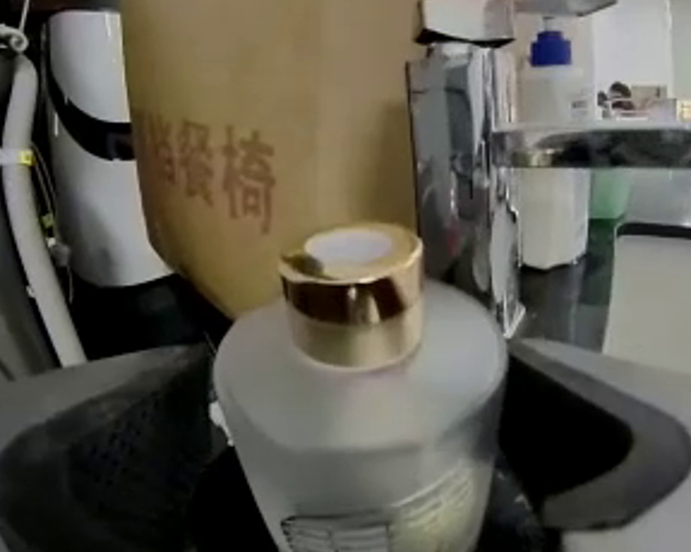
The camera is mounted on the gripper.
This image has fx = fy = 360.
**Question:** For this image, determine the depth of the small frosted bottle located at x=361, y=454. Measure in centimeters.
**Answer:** 8.1

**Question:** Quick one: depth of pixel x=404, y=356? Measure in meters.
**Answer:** 0.088

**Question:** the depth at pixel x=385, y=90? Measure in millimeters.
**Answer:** 208

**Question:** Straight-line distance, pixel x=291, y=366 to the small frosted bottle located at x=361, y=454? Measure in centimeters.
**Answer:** 2.6

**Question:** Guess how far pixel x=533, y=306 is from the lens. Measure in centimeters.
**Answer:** 22.6

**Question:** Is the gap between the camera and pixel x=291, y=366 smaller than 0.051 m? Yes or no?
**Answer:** No

